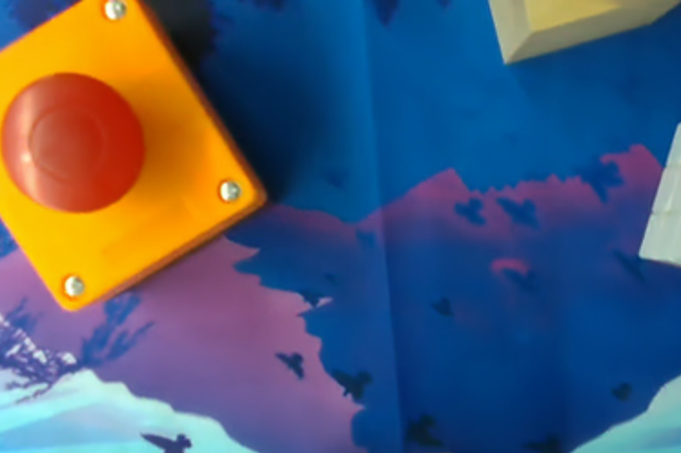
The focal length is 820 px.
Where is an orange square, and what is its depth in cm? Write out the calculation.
Location: (99, 248)
Edge pixels: (25, 37), (168, 263)
Apparent span = sqrt((168 - 25)**2 + (263 - 37)**2) = 267 px
Real span ~ 8.0 cm
Distance from the camera = focal length * real span / apparent span = 820 * 8.0 / 267 = 24.6 cm
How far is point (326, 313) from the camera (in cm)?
33.1
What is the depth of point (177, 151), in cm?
26.0
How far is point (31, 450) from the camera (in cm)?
33.1
